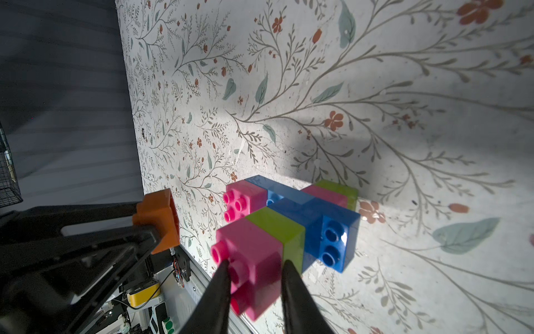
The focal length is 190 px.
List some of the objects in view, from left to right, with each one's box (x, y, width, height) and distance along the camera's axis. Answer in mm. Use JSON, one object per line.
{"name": "green plastic block", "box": [245, 207, 61, 67], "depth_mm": 99}
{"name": "green plastic block", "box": [315, 179, 43, 32], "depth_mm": 150}

